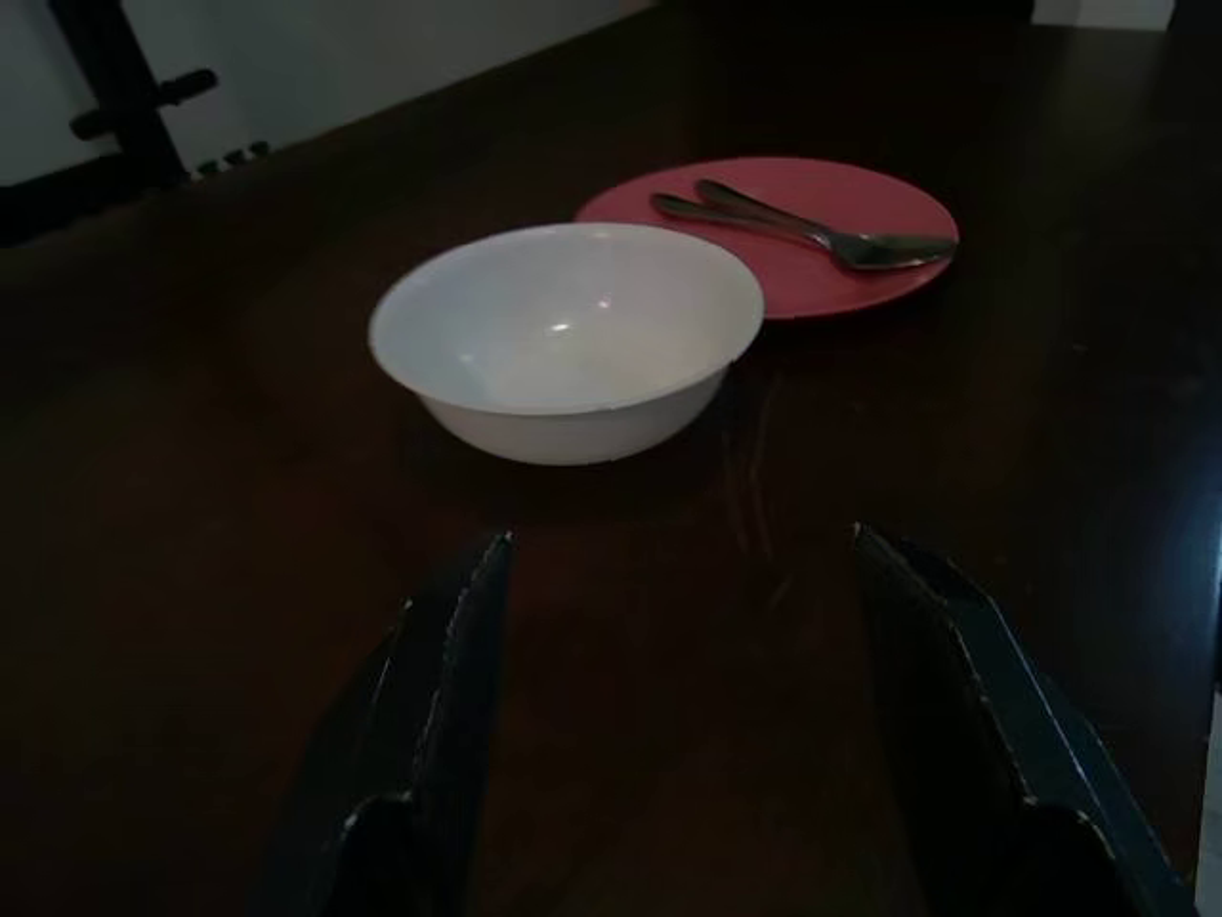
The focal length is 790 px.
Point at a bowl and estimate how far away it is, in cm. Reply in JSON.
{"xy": [569, 342], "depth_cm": 37.3}
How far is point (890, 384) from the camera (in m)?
0.349
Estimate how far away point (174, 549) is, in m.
0.307
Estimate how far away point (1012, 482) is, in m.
0.296
